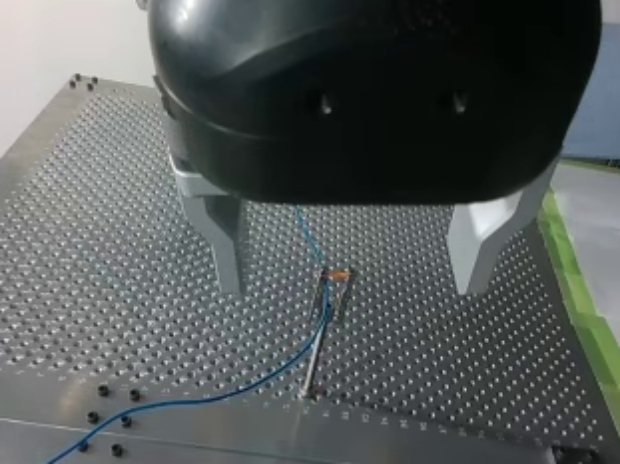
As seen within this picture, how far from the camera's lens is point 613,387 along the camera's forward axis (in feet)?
2.266

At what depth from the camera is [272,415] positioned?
58.7cm

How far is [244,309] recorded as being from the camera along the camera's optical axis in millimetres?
697

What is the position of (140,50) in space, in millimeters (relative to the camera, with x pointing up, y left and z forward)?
(449, 420, 1519)

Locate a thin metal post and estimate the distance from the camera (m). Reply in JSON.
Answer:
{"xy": [313, 361], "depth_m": 0.589}

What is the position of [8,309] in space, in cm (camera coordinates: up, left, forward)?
(-8.3, 31.9, 64.1)

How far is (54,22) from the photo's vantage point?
1.493 metres

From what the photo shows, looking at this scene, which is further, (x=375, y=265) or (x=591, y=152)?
(x=591, y=152)

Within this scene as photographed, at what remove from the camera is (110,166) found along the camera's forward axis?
88.5cm

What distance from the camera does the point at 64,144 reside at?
0.914 m

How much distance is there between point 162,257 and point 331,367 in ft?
0.836

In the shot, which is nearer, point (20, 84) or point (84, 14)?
point (84, 14)

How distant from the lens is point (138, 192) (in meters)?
0.848

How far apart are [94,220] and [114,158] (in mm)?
157

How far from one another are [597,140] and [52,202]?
3.224 ft

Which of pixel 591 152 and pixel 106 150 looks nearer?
pixel 106 150

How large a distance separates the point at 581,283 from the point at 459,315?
0.215 metres

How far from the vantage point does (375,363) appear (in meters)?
0.661
